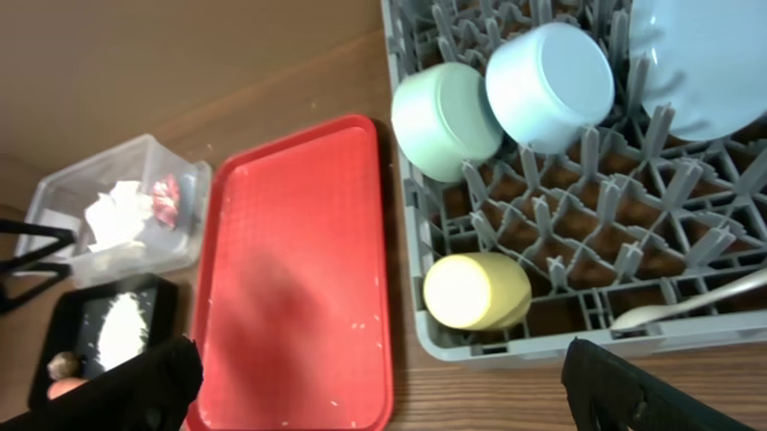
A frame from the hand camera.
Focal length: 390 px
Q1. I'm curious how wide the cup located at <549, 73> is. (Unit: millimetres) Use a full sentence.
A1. The true width of the cup located at <549, 73> is 113 mm.

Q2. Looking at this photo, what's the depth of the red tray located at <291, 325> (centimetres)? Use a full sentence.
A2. The red tray located at <291, 325> has a depth from the camera of 48.7 cm.

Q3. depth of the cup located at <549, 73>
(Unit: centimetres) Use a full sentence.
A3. The cup located at <549, 73> is at a depth of 32.2 cm.

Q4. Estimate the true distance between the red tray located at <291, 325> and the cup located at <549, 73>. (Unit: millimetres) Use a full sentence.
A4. Taking depth into account, the red tray located at <291, 325> and the cup located at <549, 73> are 395 mm apart.

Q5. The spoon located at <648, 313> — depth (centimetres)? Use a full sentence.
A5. Measured from the camera, the spoon located at <648, 313> is 30.4 cm away.

